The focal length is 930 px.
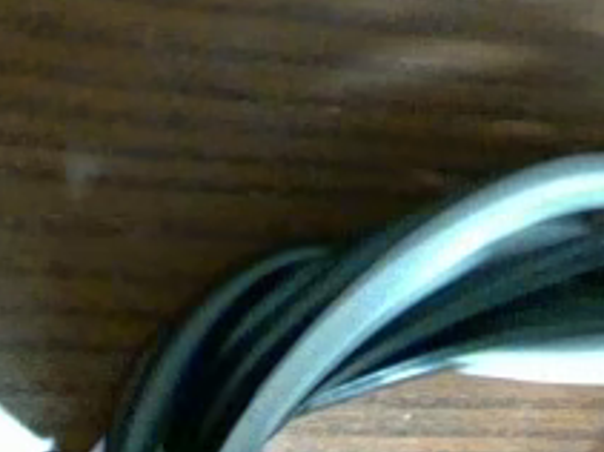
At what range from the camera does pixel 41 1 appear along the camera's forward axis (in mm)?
80

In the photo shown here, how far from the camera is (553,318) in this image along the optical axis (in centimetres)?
10.2

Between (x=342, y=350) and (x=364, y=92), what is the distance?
2.6 centimetres

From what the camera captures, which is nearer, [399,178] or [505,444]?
[399,178]

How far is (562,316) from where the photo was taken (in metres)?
0.103

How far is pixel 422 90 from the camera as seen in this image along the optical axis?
0.096 m

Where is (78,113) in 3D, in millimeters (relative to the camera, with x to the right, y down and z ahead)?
(-21, -11, 86)

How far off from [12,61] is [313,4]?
0.029 meters

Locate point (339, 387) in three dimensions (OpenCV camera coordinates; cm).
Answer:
(0.3, 1.6, 9.4)

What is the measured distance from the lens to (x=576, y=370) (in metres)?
0.105

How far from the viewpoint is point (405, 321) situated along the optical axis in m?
0.094

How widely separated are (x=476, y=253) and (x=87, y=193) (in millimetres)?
39

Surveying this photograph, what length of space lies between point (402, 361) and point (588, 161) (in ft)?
0.092

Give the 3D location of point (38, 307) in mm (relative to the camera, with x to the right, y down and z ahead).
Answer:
(-27, 8, 93)

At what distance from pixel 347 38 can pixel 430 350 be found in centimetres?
3.2

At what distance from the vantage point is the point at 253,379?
3.49 inches

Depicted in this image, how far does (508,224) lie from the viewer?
9.5 cm

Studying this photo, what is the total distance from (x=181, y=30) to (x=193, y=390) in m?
0.034

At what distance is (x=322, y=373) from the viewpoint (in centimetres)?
9.0

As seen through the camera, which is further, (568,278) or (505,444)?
(505,444)
